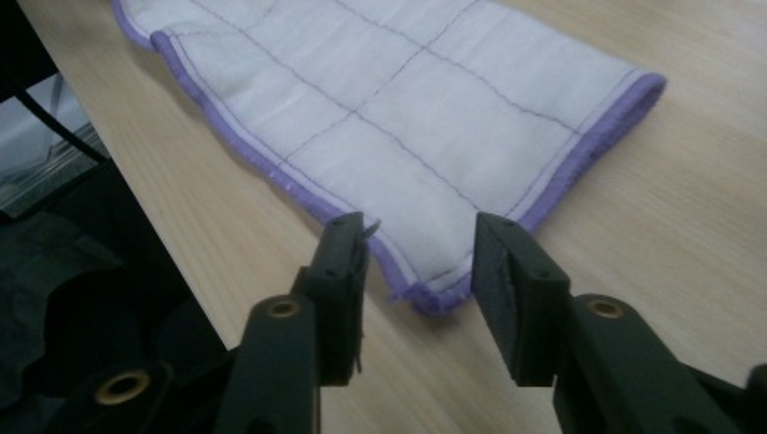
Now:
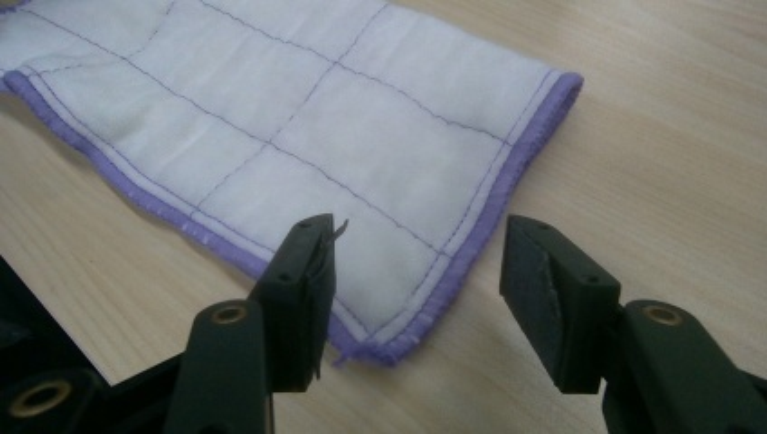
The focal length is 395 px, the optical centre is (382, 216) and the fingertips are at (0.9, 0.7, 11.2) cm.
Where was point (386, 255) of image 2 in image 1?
[445, 219]
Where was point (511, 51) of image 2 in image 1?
[595, 49]
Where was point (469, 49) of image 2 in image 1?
[553, 45]
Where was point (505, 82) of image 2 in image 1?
[584, 77]
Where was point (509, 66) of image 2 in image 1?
[591, 62]
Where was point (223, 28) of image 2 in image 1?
[328, 10]
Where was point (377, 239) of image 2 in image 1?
[439, 204]
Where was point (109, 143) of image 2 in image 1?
[220, 98]
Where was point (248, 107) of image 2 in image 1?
[340, 79]
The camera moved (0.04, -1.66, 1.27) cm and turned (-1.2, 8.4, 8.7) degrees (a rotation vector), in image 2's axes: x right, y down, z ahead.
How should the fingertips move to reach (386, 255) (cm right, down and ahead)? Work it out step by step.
In image 1: (445, 219)
Lens distortion: small
Corrected for the turn = (445, 219) rotated by (1.2, -8.4, -8.7) degrees = (386, 206)
Parallax in y = 206 - 255 = -49 px
Pixels from centre = 206 - 216 = -10 px
Depth = (focal length × move down - pixels from centre × move ahead) / parallax = (395 × (-1.66) - (-10) × 1.27) / (-49) = (-655.7 - (-12.7)) / (-49) = -643 / (-49) = 13.1 cm
Right of the camera = (x - centre x) × depth / focal length = (386 - 382) × 13.1 / 395 = 0.1 cm
Down from the camera = (y - centre y) × depth / focal length = (255 - 216) × 13.1 / 395 = 1.3 cm
From the fingertips = (right, down, depth) - fingertips = (0.1, 1.3, 13.1) - (0.9, 0.7, 11.2) = (-0.8, 0.6, 1.9) cm
Between the fingers? no
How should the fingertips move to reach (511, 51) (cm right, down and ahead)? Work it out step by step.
In image 1: (595, 49)
Lens distortion: small
Corrected for the turn = (595, 49) rotated by (1.2, -8.4, -8.7) degrees = (501, 25)
Parallax in y = 25 - 51 = -26 px
Pixels from centre = 25 - 216 = -191 px
Depth = (focal length × move down - pixels from centre × move ahead) / parallax = (395 × (-1.66) - (-191) × 1.27) / (-26) = (-655.7 - (-242.57)) / (-26) = -413.13 / (-26) = 15.9 cm
Right of the camera = (x - centre x) × depth / focal length = (511 - 382) × 15.9 / 395 = 5.2 cm
Down from the camera = (y - centre y) × depth / focal length = (51 - 216) × 15.9 / 395 = -6.6 cm
From the fingertips = (right, down, depth) - fingertips = (5.2, -6.6, 15.9) - (0.9, 0.7, 11.2) = (4.3, -7.3, 4.7) cm
Between the fingers? no
